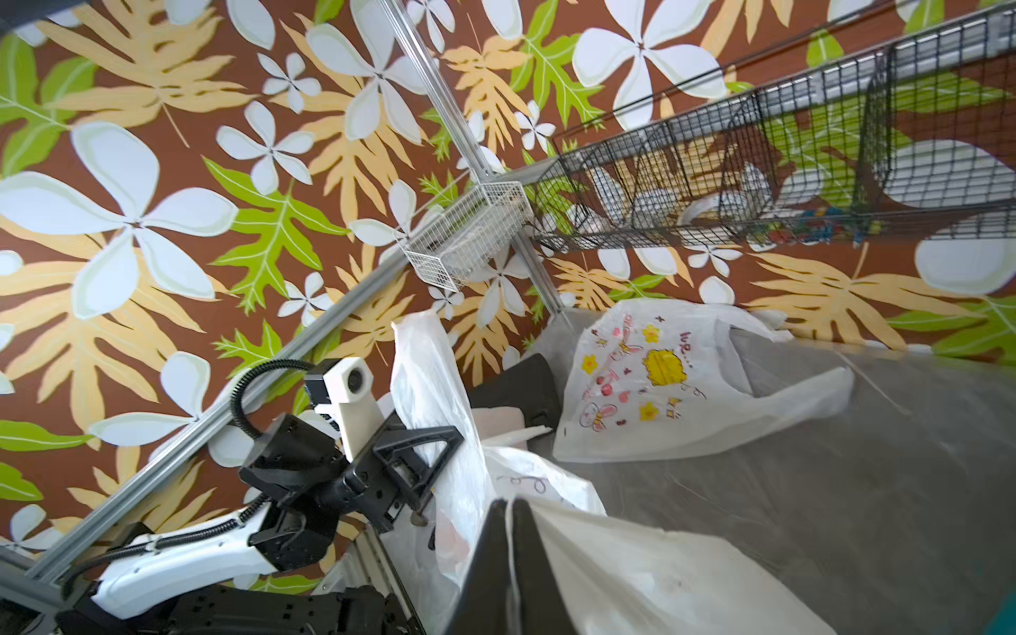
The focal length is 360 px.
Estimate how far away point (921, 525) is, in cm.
38.4
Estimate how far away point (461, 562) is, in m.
0.311
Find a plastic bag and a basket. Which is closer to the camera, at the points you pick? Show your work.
Plastic bag: at (658, 391), depth ~ 66.6 cm
Basket: at (474, 228), depth ~ 80.2 cm
Compare the depths: 66.6 < 80.2
Closer to the camera: plastic bag
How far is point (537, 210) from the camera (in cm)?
87.6
